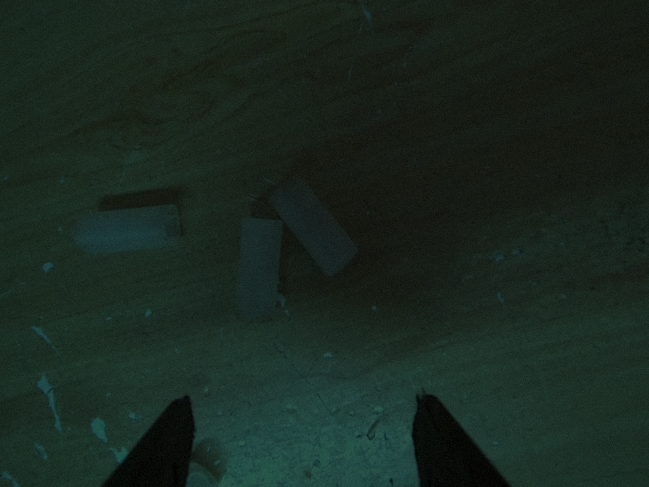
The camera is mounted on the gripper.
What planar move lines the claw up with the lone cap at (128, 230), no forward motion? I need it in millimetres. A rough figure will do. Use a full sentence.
To point right at the lone cap at (128, 230), I need to shift 66 millimetres left and 16 millimetres up.
